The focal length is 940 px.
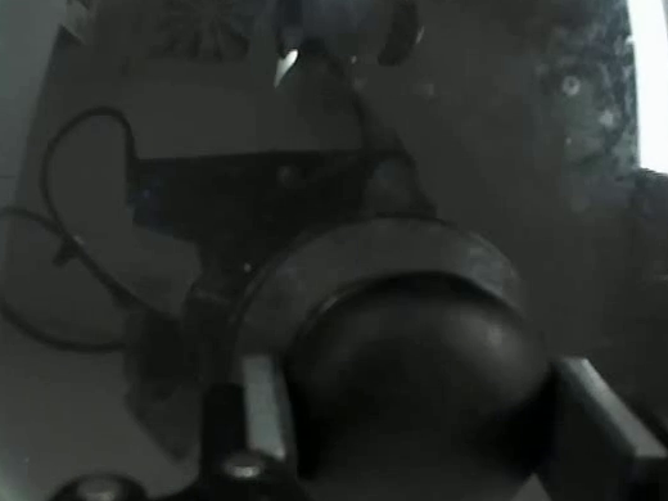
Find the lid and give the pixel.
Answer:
(30, 272)

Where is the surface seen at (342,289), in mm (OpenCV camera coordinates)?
(1, 7, 160)

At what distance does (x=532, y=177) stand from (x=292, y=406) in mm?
88

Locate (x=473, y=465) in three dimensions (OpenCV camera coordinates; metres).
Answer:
(0.023, 0.035, 0.155)

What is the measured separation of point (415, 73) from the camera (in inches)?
8.20

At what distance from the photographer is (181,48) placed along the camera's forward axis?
0.202 metres

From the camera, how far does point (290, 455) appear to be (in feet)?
0.429

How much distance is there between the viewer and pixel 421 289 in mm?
158

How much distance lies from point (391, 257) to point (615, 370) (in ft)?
0.253

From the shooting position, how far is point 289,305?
16.5 centimetres

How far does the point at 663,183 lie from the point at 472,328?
8.3cm

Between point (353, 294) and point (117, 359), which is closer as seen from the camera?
point (353, 294)

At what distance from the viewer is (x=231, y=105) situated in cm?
20.4

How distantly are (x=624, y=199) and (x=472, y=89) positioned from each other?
4.2 cm

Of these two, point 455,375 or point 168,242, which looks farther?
point 168,242

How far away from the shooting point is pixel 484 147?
0.694 ft

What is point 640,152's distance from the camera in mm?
215

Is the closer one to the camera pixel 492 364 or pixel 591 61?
pixel 492 364
